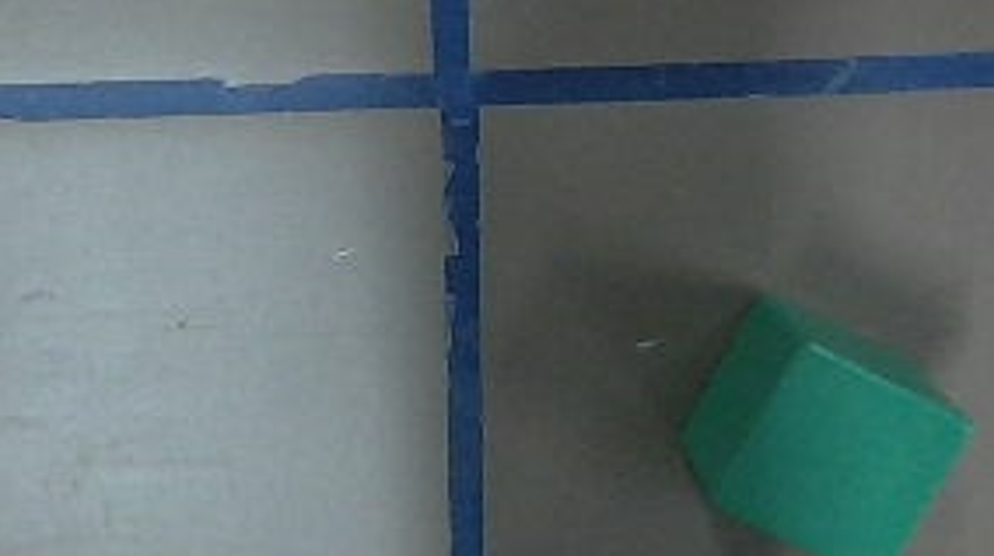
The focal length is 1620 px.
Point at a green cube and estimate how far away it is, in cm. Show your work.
Position in the image: (824, 442)
Edge pixels: (712, 383), (937, 496)
Apparent span = sqrt((937 - 712)^2 + (496 - 383)^2) = 252 px
True span ≈ 6.3 cm
Depth = focal length * true span / apparent span = 1620 * 6.3 / 252 = 40.5 cm
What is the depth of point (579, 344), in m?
0.455
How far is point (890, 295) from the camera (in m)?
0.450
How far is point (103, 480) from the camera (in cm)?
46.4
